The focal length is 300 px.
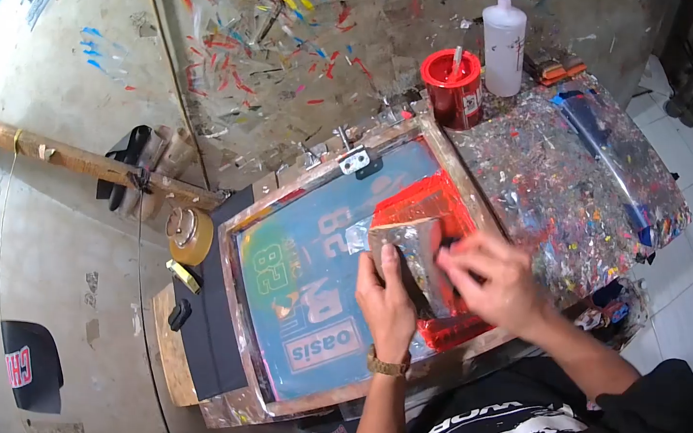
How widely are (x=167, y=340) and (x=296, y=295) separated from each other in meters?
0.524

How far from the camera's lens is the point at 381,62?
1.896 ft

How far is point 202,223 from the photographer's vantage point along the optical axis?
740mm

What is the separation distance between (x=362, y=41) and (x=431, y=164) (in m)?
0.288

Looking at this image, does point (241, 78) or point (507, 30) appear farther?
point (241, 78)

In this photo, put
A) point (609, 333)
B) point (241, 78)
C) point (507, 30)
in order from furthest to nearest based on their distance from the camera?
1. point (609, 333)
2. point (241, 78)
3. point (507, 30)

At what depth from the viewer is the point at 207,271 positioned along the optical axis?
28.66 inches

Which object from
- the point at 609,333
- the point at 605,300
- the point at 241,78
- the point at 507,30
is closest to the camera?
the point at 507,30

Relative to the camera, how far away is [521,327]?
0.825 ft

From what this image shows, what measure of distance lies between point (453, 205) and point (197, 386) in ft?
2.541

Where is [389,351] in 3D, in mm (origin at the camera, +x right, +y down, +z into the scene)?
(47, 156, 320)

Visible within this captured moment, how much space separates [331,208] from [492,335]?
1.321 feet

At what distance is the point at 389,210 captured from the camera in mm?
570

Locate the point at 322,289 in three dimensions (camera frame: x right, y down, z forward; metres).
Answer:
(-0.048, 0.140, 0.568)

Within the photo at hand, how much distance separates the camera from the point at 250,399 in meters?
0.558

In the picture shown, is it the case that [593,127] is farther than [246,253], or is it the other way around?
[246,253]

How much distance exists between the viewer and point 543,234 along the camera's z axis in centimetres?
43.5

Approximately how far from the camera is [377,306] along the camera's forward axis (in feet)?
1.065

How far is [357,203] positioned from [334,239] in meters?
0.085

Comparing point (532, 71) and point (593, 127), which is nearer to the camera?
point (593, 127)

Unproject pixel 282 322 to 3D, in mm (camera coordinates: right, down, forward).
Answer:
(-139, 214, 582)

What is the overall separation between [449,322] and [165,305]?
825mm

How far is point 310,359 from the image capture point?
531mm
